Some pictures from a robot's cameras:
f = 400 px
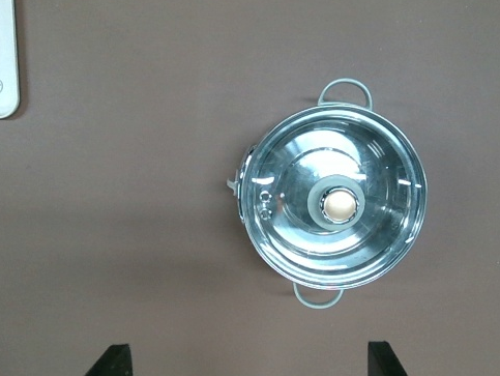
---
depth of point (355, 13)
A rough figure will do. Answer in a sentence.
The estimated depth of point (355, 13) from the camera is 62 cm.
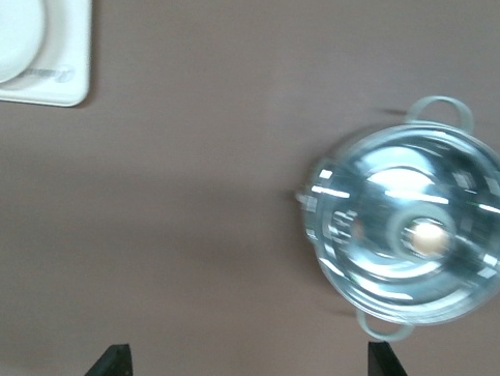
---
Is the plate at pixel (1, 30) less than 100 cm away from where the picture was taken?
Yes.
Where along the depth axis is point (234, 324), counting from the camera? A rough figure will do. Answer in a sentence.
Point (234, 324) appears at a camera distance of 65 cm.
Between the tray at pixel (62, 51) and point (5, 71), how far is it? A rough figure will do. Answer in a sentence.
The segment joining point (5, 71) and the tray at pixel (62, 51) has a length of 10 cm.
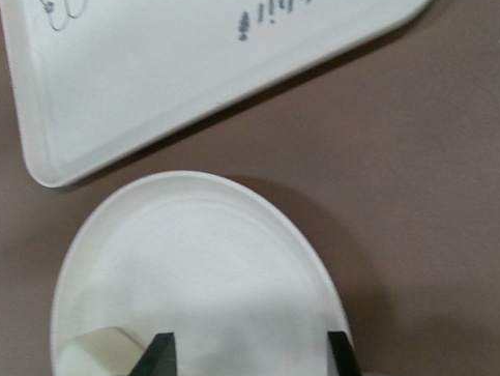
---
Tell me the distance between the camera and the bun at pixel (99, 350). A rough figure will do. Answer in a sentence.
From the viewpoint of this photo, the bun at pixel (99, 350) is 24 cm away.
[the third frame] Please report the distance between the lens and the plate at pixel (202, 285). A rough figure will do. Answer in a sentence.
Looking through the camera, the plate at pixel (202, 285) is about 23 cm away.
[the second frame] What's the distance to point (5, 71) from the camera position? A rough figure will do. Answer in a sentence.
The camera's distance to point (5, 71) comes out to 65 cm.
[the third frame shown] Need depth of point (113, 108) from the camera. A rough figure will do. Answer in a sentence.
The estimated depth of point (113, 108) from the camera is 28 cm.
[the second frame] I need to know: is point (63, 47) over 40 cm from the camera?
Yes.
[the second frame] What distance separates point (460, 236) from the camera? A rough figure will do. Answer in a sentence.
In camera coordinates, point (460, 236) has a depth of 51 cm.
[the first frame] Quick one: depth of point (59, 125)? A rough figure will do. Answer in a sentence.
The camera sees point (59, 125) at a depth of 66 cm.
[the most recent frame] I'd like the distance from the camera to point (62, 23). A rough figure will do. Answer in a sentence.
The camera sees point (62, 23) at a depth of 32 cm.
